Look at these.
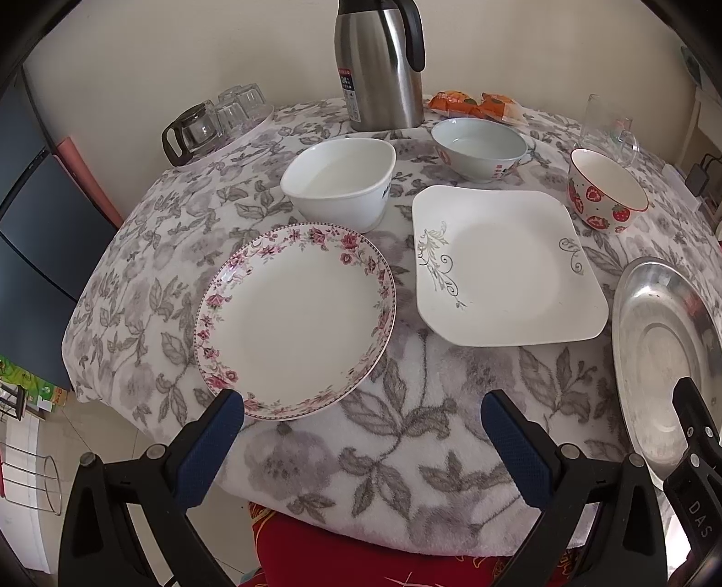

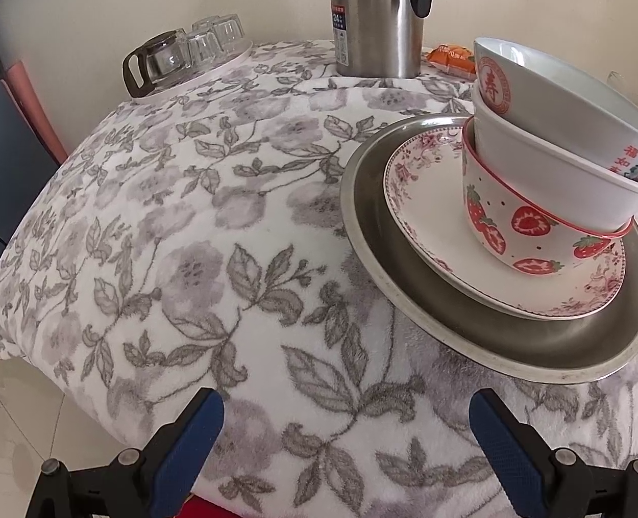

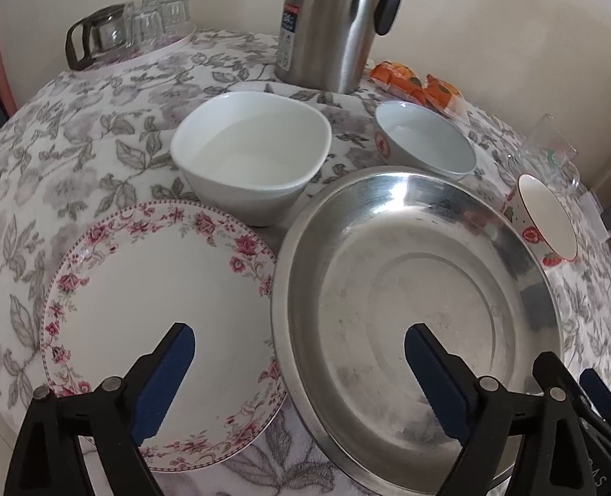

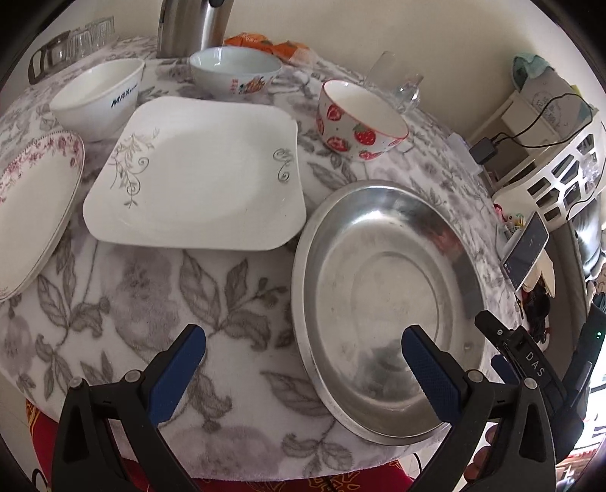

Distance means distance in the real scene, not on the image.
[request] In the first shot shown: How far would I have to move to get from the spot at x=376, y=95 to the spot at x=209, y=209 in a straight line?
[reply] 11.6 in.
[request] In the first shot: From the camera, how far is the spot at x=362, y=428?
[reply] 7.1 in.
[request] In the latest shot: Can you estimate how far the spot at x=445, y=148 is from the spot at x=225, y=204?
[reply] 19.2 in.
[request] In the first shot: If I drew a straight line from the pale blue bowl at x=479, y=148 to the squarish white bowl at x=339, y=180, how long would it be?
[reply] 7.0 in.
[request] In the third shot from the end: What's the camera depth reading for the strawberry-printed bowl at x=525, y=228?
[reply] 5.0 in.
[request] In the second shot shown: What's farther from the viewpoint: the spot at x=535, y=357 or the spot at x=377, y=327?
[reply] The spot at x=377, y=327.
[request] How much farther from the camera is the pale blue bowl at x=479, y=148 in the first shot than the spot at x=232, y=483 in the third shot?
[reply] 6.6 in.
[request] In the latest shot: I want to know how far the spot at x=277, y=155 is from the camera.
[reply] 7.6 in.
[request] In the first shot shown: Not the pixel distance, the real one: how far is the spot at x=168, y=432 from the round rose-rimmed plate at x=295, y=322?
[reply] 6.6 in.
